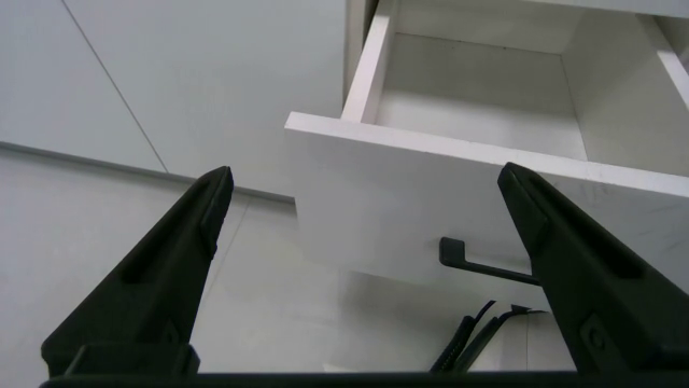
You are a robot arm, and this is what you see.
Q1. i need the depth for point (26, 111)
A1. 72.9 cm from the camera.

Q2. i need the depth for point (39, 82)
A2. 64.3 cm from the camera.

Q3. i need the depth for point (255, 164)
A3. 67.4 cm from the camera.

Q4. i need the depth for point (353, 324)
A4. 65.5 cm from the camera.

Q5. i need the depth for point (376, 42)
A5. 39.8 cm from the camera.

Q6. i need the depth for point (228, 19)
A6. 45.4 cm from the camera.

